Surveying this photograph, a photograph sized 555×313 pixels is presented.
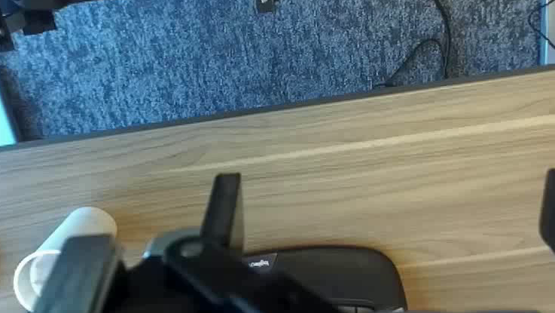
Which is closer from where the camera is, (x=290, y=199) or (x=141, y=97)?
(x=290, y=199)

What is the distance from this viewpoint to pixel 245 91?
138.3cm

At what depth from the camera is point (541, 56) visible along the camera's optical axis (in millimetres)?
1302

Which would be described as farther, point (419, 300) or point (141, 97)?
point (141, 97)

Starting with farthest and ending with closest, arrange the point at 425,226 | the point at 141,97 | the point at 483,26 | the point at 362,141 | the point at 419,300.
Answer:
the point at 141,97
the point at 483,26
the point at 419,300
the point at 425,226
the point at 362,141

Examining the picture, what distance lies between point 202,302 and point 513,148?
577 millimetres

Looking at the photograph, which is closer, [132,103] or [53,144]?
[53,144]

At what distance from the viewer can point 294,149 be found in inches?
24.24

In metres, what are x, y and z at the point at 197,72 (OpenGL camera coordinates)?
(-0.196, 0.208, -1.359)

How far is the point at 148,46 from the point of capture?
4.363ft

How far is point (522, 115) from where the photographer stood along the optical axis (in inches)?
23.33

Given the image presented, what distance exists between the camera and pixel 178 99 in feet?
4.57

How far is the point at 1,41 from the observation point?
530mm

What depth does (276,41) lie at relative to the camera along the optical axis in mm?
1323

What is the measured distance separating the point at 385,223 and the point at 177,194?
9.68 inches

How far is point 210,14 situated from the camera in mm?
1294

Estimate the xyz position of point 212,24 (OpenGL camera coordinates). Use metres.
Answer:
(-0.153, 0.314, -1.305)

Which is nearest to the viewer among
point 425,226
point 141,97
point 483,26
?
point 425,226

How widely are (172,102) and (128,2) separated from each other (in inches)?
10.38

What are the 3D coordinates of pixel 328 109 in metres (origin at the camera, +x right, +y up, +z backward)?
(0.056, 0.051, -0.595)

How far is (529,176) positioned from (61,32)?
1104mm

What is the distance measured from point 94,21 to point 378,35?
67.3 centimetres

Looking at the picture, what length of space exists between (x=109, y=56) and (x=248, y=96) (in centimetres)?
34.9
